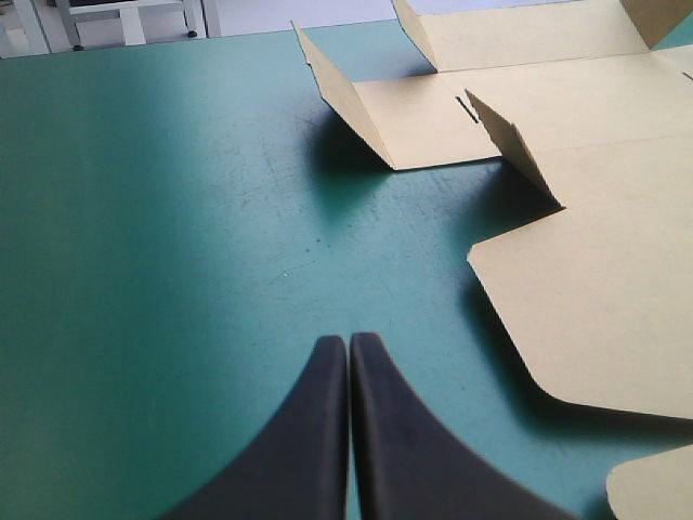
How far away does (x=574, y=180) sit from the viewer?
0.47 metres

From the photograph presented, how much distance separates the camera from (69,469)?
0.27 meters

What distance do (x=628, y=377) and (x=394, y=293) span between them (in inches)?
5.82

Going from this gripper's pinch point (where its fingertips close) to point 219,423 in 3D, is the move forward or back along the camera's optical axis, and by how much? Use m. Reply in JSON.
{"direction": "forward", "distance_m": 0.173}

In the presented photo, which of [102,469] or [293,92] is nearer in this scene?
[102,469]

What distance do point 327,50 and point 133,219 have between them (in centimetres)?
36.5

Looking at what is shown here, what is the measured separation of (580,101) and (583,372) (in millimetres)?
355

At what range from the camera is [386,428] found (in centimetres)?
7.9

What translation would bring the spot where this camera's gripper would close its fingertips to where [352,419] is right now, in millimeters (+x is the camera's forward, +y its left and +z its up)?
(-16, 0, -5)

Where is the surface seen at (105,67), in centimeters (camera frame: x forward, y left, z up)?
(63.4, 27.7, 19.4)

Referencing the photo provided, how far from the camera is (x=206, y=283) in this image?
0.37 meters

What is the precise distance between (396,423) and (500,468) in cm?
22.9

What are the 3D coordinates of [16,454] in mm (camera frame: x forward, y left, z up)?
(280, 169, -115)

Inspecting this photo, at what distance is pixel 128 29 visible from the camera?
225.3 centimetres

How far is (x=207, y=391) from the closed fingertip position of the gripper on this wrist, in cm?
21.2

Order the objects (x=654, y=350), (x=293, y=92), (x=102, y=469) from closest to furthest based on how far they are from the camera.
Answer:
1. (x=102, y=469)
2. (x=654, y=350)
3. (x=293, y=92)

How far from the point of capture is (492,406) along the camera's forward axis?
0.30 meters

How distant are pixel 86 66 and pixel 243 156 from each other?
278mm

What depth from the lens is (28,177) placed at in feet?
1.54

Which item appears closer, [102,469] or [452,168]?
[102,469]

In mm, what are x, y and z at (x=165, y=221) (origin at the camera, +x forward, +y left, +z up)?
(426, 140, 9)

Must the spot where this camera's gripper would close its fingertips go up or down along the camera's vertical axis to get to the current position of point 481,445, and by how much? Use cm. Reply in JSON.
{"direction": "down", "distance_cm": 8.1}

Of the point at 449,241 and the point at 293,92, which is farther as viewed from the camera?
the point at 293,92

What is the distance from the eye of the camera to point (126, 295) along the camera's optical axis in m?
0.37

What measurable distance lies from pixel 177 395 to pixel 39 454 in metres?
0.07

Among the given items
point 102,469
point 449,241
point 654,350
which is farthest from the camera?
point 449,241

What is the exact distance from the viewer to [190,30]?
2614 mm
